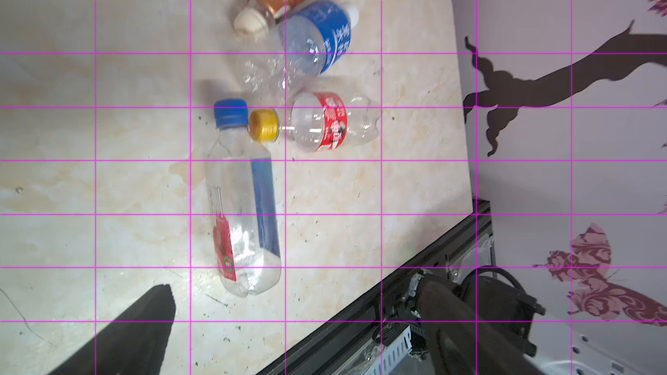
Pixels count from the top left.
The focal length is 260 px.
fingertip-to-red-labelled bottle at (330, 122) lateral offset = Right by 3.9cm
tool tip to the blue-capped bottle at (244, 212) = 13.7cm
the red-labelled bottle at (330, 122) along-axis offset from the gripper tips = 18.8cm
